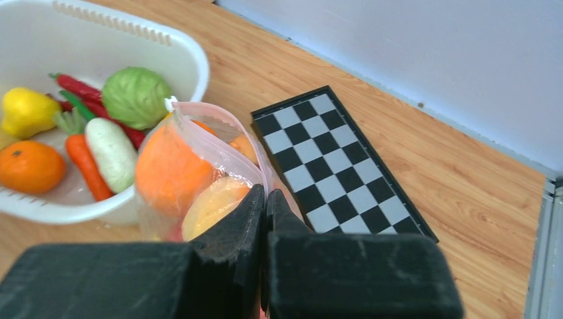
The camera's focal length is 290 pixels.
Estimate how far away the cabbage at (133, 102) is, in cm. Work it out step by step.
Actual size ≈ 8.9 cm
Edge pixels: (123, 123), (149, 70)
Size in pixels = √((149 − 123)² + (123 − 70)²) = 59 px
Distance = focal length × actual size / size in pixels = 290 × 8.9 / 59 = 43.7 cm
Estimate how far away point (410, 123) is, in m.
0.55
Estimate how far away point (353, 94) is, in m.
0.57
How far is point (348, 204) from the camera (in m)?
0.42
